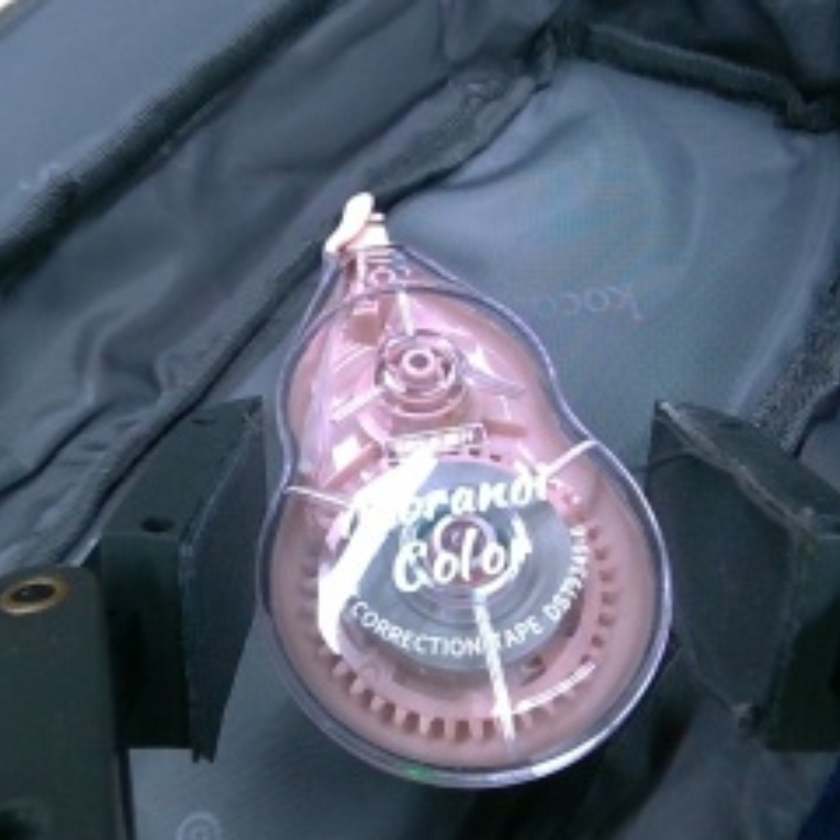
Give me the longest visible dimension of the pink correction tape seen at (463,572).
Options: 36.5 cm | 6.3 cm | 20.4 cm | 11.4 cm
Answer: 6.3 cm
For my lab report, what is the width of the pink correction tape seen at (463,572)?
Options: 4.5 cm | 0.4 cm | 1.0 cm | 2.1 cm
Answer: 4.5 cm
